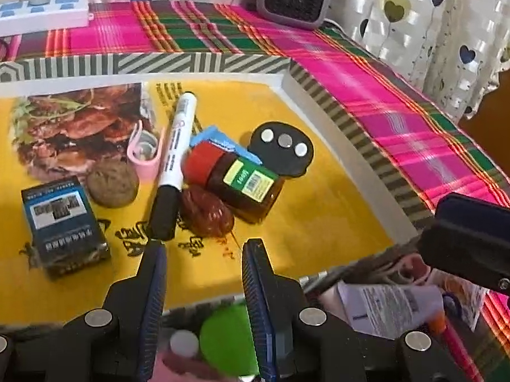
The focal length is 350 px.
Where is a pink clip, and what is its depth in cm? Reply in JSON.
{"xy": [145, 150], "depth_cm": 22.5}
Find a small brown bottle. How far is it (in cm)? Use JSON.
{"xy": [246, 186], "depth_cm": 19.4}
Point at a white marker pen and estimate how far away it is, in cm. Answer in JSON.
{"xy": [164, 214], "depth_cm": 19.0}
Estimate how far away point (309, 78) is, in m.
0.315
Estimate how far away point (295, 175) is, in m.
0.238
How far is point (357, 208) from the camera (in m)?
0.238
